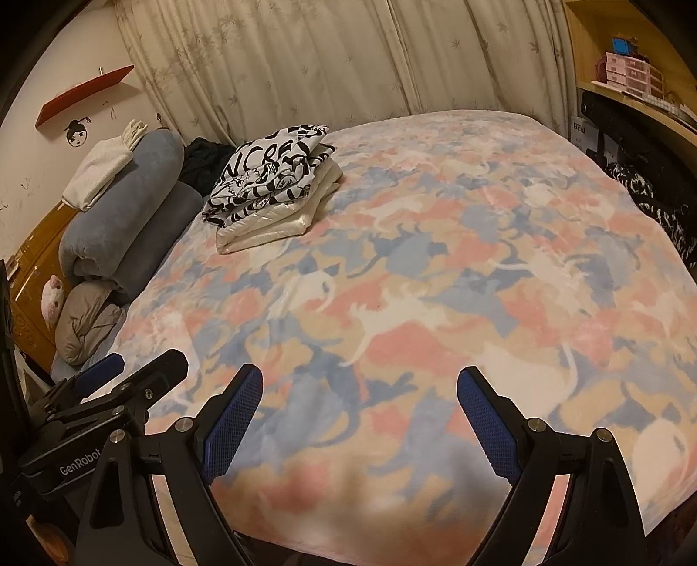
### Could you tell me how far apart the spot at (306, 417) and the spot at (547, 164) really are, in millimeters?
roughly 1105 mm

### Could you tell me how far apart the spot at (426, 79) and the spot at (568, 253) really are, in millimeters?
roughly 1478 mm

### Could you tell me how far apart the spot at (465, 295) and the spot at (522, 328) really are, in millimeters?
roughly 131 mm

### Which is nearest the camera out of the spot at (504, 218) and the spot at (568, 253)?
I'd say the spot at (568, 253).

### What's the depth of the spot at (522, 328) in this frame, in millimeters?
Around 404 mm.

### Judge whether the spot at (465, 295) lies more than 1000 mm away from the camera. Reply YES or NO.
NO

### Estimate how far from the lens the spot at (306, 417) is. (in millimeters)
The depth is 416 mm.

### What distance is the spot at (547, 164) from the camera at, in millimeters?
Roughly 712 mm.

